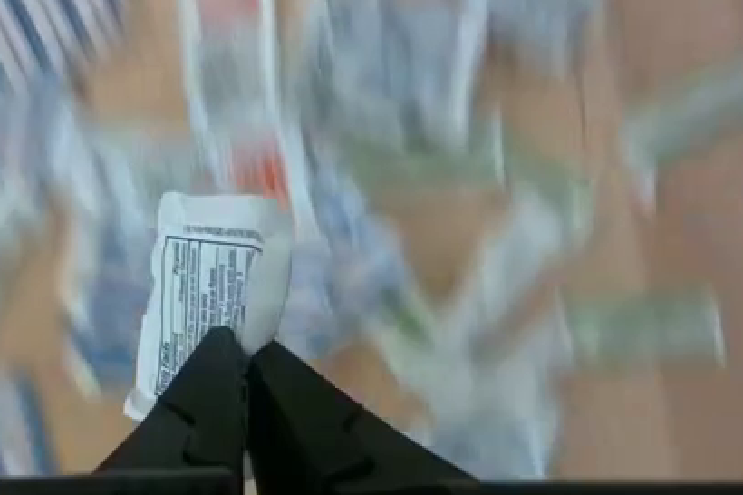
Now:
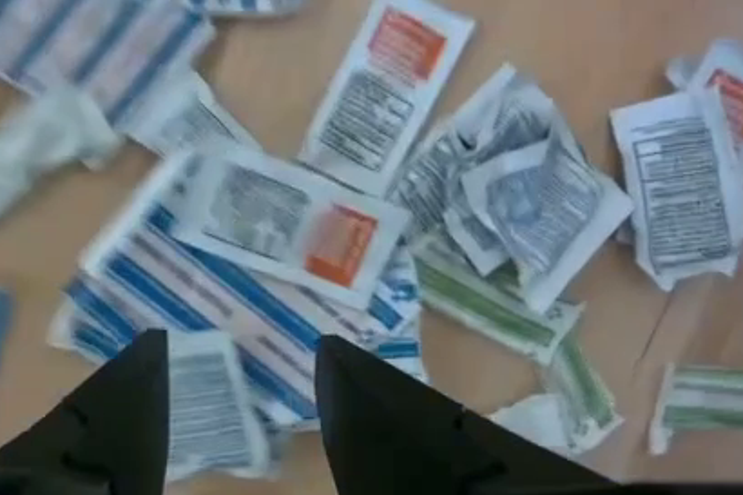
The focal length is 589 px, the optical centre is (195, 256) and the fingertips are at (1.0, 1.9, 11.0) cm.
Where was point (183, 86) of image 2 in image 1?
[65, 115]
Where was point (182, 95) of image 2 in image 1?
[67, 123]
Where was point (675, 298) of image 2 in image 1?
[577, 50]
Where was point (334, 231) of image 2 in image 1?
[247, 159]
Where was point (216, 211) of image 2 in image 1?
[140, 203]
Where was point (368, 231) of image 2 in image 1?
[274, 147]
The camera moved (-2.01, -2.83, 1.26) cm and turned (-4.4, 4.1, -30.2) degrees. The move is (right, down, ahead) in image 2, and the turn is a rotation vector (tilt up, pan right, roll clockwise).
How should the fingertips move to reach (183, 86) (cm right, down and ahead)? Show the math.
Match in image 1: (65, 115)
Lens distortion: small
Without the rotation = (65, 115) rotated by (4.4, -4.1, 30.2) degrees = (123, 6)
Parallax in y = 6 - 86 = -80 px
Pixels from centre = 6 - 256 = -250 px
Depth = (focal length · move down - pixels from centre · move ahead) / parallax = (589 · (-2.83) - (-250) · 1.26) / (-80) = (-1666.87 - (-315)) / (-80) = -1351.87 / (-80) = 16.9 cm
Right of the camera = (x - centre x) · depth / focal length = (183 - 195) · 16.9 / 589 = -0.3 cm
Down from the camera = (y - centre y) · depth / focal length = (86 - 256) · 16.9 / 589 = -4.9 cm
From the fingertips = (right, down, depth) - fingertips = (-0.3, -4.9, 16.9) - (1.0, 1.9, 11.0) = (-1.3, -6.8, 5.9) cm
Between the fingers? no
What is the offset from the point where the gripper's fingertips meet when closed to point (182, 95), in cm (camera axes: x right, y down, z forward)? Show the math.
Match in image 1: (67, 123)
Lens distortion: small
Without the rotation = (67, 123) rotated by (4.4, -4.1, 30.2) degrees = (121, 15)
Parallax in y = 15 - 95 = -80 px
Pixels from centre = 15 - 256 = -241 px
Depth = (focal length · move down - pixels from centre · move ahead) / parallax = (589 · (-2.83) - (-241) · 1.26) / (-80) = (-1666.87 - (-303.66)) / (-80) = -1363.21 / (-80) = 17.0 cm
Right of the camera = (x - centre x) · depth / focal length = (182 - 195) · 17.0 / 589 = -0.4 cm
Down from the camera = (y - centre y) · depth / focal length = (95 - 256) · 17.0 / 589 = -4.6 cm
From the fingertips = (right, down, depth) - fingertips = (-0.4, -4.6, 17.0) - (1.0, 1.9, 11.0) = (-1.4, -6.5, 6.0) cm
Between the fingers? no
